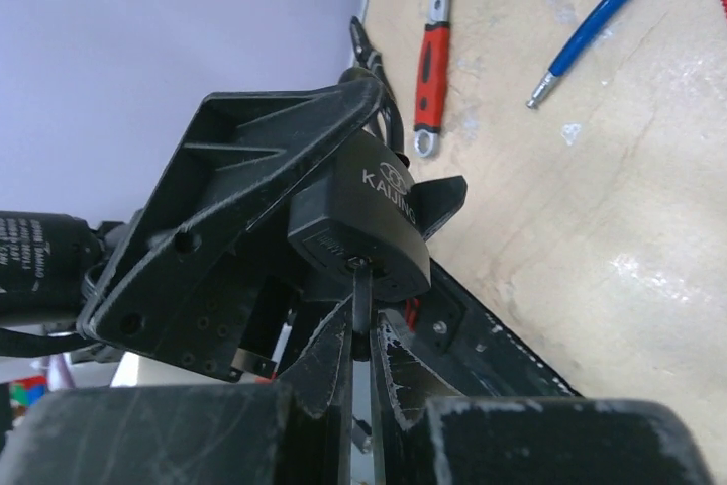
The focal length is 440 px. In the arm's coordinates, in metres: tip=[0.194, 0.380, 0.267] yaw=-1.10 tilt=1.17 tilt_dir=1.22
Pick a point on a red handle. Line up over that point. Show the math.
Red handle: pixel (436, 37)
Spot straight below the gripper: (691, 273)
Error right in the image: about -0.220 m
Error up in the image: about 0.214 m
Image right, in the arm's axes = (cos(yaw), sin(yaw)) = (cos(-1.10), sin(-1.10)) = (0.454, -0.891)
Image up, in the arm's axes = (-sin(yaw), cos(yaw)) = (0.891, 0.454)
Move = error right * image right + error up * image up = -0.220 * (0.454, -0.891) + 0.214 * (0.891, 0.454) = (0.091, 0.293) m
New position = tip + move = (0.194, 0.380) + (0.091, 0.293) = (0.285, 0.673) m
Length of the move = sqrt(0.091^2 + 0.293^2) = 0.307 m
Lined up already (within 0.02 m)? 0.307 >= 0.02, so no
